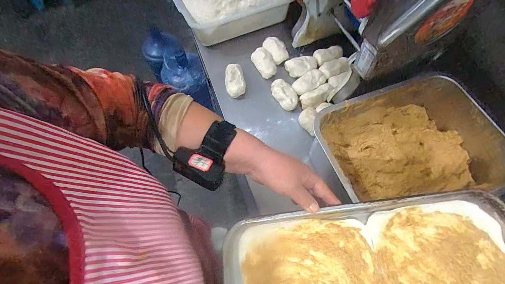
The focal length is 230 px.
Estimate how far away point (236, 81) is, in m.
0.642
